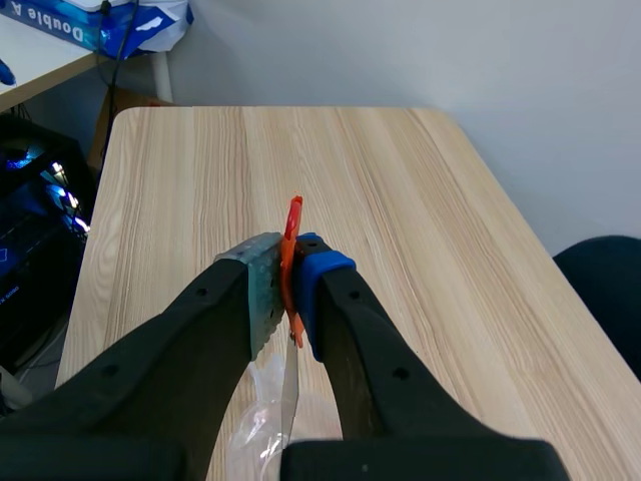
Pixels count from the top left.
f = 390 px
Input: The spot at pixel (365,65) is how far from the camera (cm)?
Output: 74.1
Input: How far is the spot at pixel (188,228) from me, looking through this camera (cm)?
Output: 48.7
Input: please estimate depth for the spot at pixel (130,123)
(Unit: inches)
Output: 23.8
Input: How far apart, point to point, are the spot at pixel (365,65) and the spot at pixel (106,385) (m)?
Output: 0.773
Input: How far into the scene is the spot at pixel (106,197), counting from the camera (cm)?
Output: 50.1
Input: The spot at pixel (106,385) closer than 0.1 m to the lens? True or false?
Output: True.
